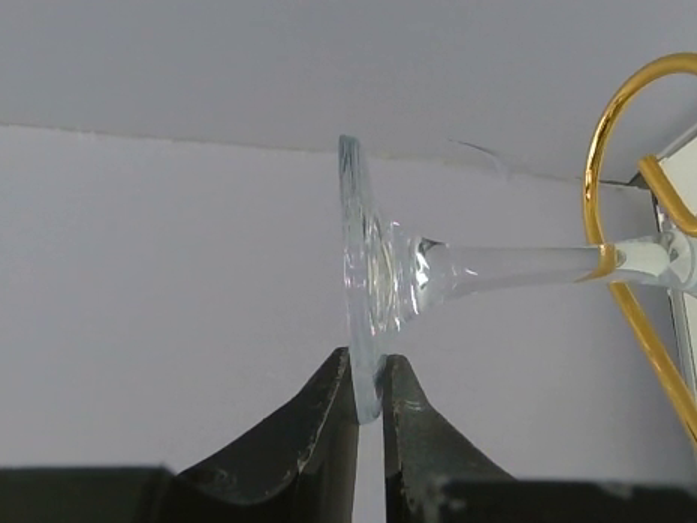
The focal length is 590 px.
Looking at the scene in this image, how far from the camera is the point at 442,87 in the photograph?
0.450 meters

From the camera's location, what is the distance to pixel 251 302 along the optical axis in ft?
1.546

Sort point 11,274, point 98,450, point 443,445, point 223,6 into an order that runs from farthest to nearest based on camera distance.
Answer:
point 11,274 > point 98,450 > point 223,6 > point 443,445

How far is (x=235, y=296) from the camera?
1.543 ft

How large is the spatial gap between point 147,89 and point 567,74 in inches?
12.15

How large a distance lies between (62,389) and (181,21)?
0.263m

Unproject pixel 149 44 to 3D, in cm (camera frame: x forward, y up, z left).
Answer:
(40.8, 14.3, 13.1)

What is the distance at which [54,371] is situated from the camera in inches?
16.84

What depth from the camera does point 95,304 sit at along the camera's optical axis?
1.474 ft

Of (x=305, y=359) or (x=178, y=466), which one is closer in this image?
(x=178, y=466)

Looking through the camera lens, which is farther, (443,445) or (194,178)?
(194,178)

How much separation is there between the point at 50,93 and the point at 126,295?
0.156 metres

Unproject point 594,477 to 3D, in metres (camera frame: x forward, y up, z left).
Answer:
(0.473, -0.182, -0.207)

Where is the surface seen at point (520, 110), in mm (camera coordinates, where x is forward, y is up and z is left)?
(475, 122, -139)

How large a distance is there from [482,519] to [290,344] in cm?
44.2

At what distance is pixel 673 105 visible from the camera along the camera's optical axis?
1.535ft

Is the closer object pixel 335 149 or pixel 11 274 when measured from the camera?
pixel 11 274

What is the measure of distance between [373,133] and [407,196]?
2.55 inches

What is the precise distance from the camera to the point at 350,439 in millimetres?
88

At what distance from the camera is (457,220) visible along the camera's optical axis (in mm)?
531

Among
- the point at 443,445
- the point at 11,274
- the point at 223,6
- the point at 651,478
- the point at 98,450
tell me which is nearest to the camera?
the point at 443,445

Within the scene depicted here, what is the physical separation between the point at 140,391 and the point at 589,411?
1.205 feet

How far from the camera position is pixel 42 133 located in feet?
1.599
